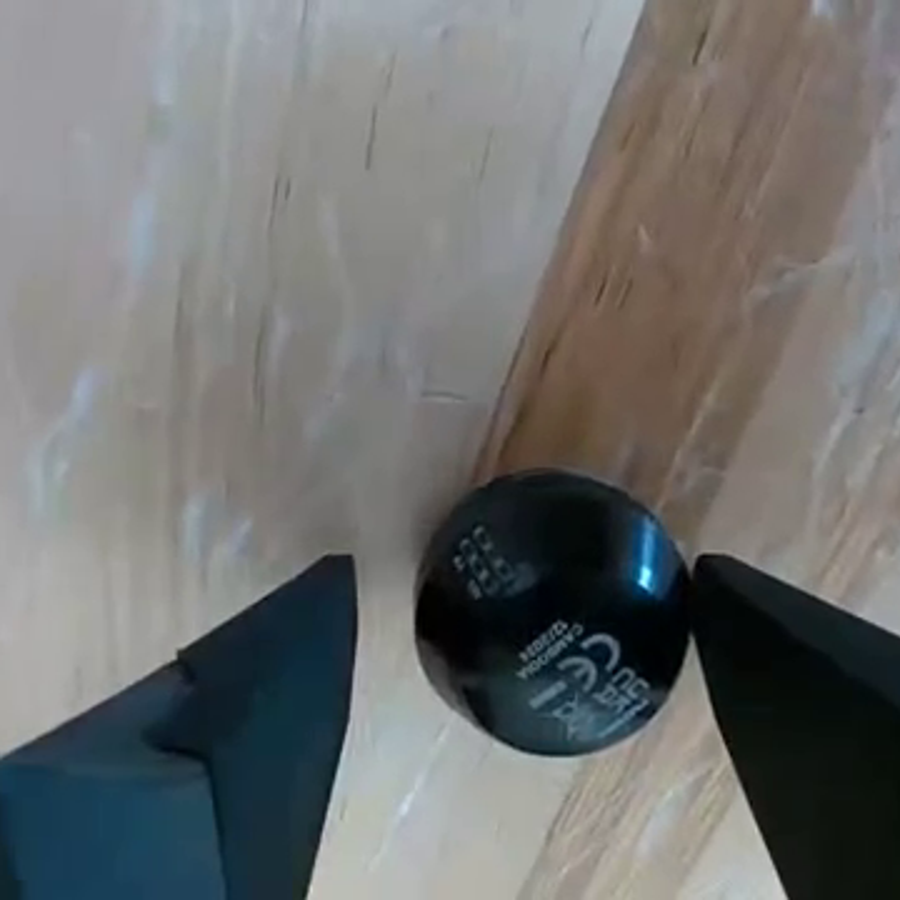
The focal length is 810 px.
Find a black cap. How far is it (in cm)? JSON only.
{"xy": [551, 613], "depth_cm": 9.4}
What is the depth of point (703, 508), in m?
0.109
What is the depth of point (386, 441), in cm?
10.0
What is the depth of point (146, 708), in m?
0.064
